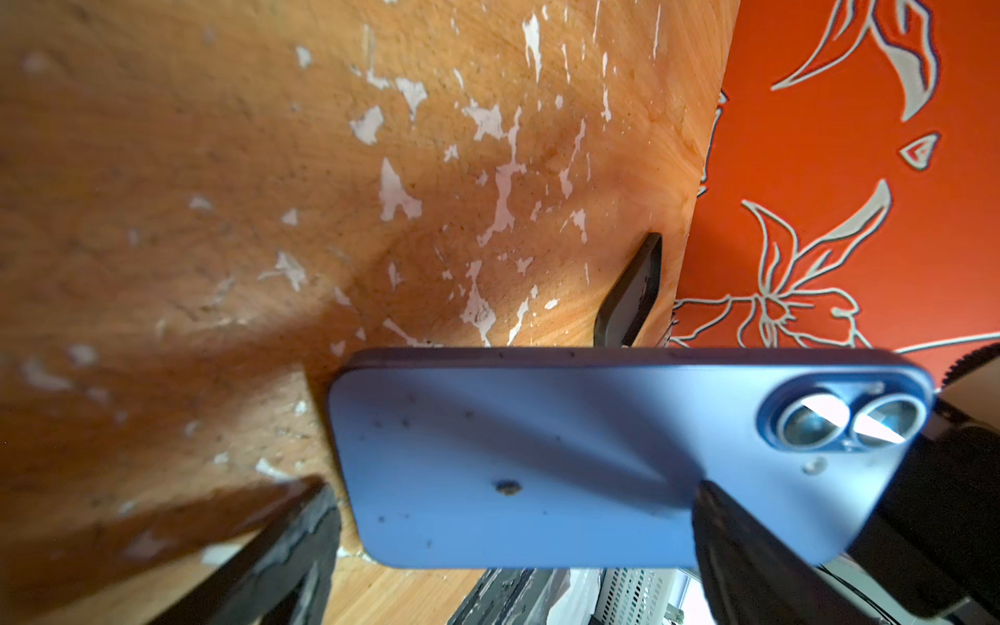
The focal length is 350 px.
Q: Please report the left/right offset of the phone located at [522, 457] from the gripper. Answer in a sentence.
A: The lateral move that lines the hand up with the phone is 5 mm to the right.
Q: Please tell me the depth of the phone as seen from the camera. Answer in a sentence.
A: Relative to the camera, the phone sits at a depth of 89 mm.
